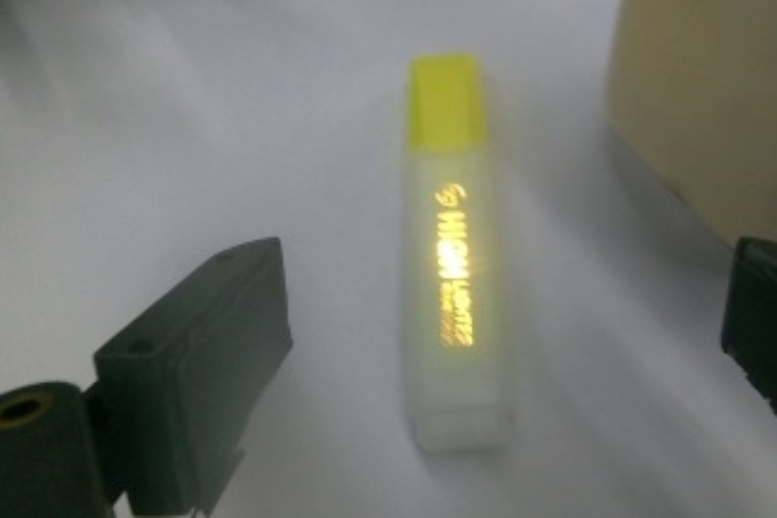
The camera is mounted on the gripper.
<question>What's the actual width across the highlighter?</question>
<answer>23 millimetres</answer>
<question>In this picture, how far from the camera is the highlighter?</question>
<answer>125 millimetres</answer>
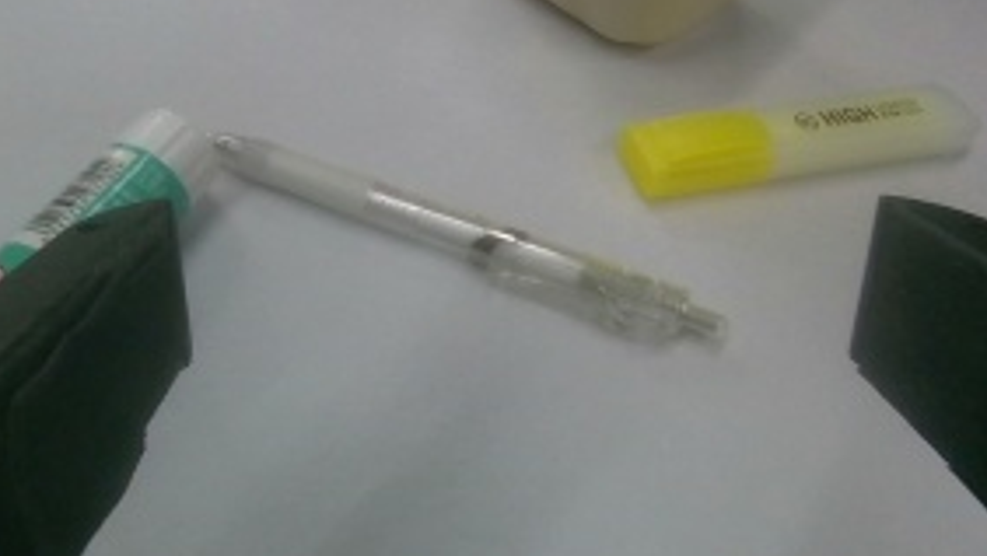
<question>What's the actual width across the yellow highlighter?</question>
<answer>21 millimetres</answer>
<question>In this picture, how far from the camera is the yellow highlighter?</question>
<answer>219 millimetres</answer>
